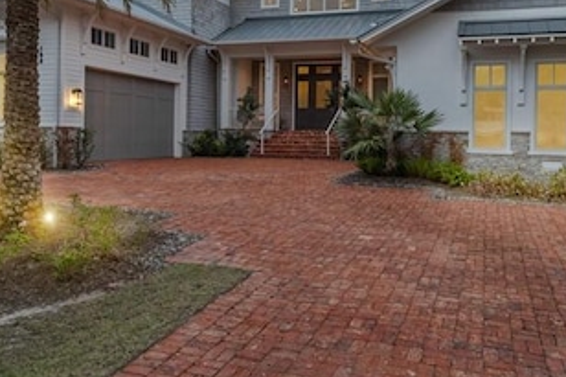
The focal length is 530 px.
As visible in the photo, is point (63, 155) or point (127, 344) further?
point (63, 155)

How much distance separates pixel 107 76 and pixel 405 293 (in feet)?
47.8

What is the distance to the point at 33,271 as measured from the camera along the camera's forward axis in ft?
17.7

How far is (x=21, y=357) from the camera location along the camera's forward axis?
3.74 meters

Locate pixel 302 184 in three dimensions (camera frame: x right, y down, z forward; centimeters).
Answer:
(45, -12, 1173)

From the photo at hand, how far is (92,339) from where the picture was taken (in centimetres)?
401

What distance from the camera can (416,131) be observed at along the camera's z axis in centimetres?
1215

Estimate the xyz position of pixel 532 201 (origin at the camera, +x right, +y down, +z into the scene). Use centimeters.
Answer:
(505, 23, 1050)

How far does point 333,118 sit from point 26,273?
1609cm

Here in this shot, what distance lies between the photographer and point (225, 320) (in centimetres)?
433

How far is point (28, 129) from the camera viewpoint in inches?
247

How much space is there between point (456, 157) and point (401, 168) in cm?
136

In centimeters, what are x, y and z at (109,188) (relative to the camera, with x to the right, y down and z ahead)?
(-367, -5, 1150)

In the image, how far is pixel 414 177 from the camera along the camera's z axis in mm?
12513

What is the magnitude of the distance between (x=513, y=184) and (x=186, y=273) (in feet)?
27.3

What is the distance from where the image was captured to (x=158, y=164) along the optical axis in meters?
16.8

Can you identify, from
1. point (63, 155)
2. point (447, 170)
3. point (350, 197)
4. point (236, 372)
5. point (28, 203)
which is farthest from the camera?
point (63, 155)

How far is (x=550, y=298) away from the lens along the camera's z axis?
4848 millimetres

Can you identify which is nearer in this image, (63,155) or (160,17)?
(63,155)

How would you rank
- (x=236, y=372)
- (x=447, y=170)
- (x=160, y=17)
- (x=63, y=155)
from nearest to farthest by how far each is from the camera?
(x=236, y=372) < (x=447, y=170) < (x=63, y=155) < (x=160, y=17)

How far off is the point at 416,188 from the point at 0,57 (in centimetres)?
1313

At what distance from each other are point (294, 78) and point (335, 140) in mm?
4250

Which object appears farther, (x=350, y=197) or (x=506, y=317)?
(x=350, y=197)
